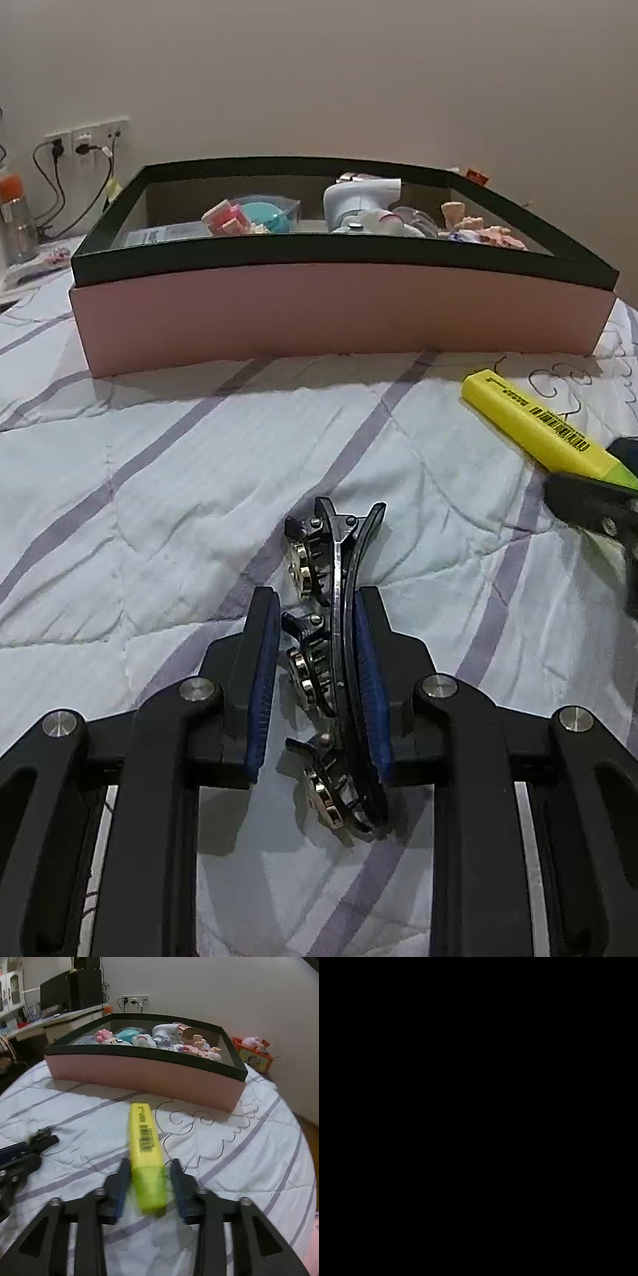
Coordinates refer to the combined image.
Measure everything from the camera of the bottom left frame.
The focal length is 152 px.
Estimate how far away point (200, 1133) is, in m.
0.144
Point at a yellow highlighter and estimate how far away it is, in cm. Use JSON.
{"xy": [146, 1145], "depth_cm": 12.0}
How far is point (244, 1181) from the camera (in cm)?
10.9
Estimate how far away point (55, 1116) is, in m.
0.154
